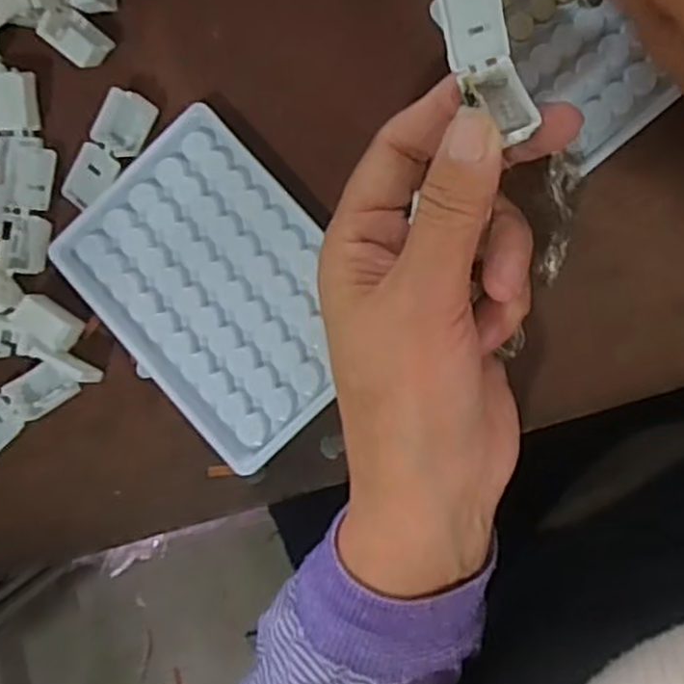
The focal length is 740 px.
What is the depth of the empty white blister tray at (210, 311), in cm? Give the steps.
Edges: (121, 172), (332, 400)
Real size ≈ 13.3 cm
Apparent size = √((332 − 121)² + (400 − 172)²) = 311 px
Depth = focal length × real size ÷ apparent size = 740 × 13.3 ÷ 311 = 31.6 cm
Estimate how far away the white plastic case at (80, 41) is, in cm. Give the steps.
Edges: (43, 12), (103, 61)
Real size ≈ 3.4 cm
Apparent size = √((103 − 43)² + (61 − 12)²) = 77 px
Depth = focal length × real size ÷ apparent size = 740 × 3.4 ÷ 77 = 32.7 cm
